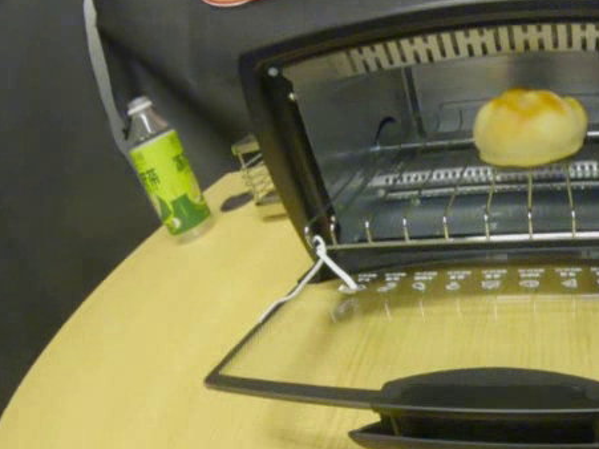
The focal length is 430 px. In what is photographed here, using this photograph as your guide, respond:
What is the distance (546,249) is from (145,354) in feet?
1.078

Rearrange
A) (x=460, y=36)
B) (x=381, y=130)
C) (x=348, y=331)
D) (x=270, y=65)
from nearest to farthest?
(x=460, y=36) < (x=270, y=65) < (x=348, y=331) < (x=381, y=130)

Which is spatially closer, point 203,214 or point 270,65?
point 270,65

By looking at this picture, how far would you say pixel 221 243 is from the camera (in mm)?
471

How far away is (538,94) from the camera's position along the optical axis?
21.3 cm

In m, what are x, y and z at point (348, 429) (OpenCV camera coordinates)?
(0.017, 0.116, 0.193)

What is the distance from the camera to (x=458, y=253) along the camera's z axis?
0.229 metres

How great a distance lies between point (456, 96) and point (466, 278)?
263 millimetres

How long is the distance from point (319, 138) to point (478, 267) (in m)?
0.138

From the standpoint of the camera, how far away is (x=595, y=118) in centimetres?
32.8

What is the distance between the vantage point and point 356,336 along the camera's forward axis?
251 millimetres

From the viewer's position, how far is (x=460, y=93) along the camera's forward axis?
0.405 meters

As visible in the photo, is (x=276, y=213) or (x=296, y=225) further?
(x=276, y=213)

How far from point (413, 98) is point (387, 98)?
0.062 m

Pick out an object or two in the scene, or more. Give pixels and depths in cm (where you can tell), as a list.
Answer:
- small bottle (165, 169): 48.0 cm
- wire rack (519, 198)
- round golden bun (529, 126): 21.4 cm
- door handle (500, 401): 12.4 cm

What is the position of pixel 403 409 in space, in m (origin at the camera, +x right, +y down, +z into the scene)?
(0.034, 0.077, 0.140)

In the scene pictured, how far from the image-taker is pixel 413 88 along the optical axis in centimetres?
42.7

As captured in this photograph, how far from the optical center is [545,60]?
13.48 inches
